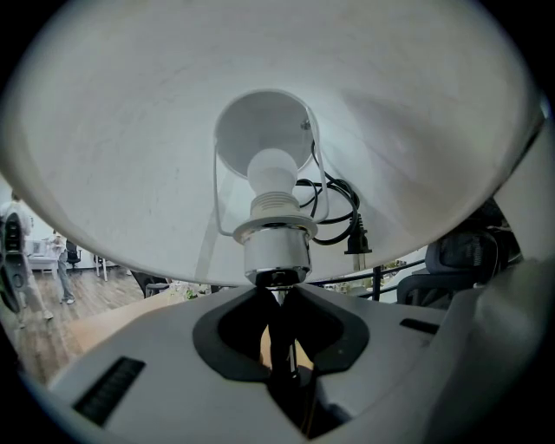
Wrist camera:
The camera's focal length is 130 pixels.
- the spot at pixel 180,283 depth from viewpoint: 620 millimetres
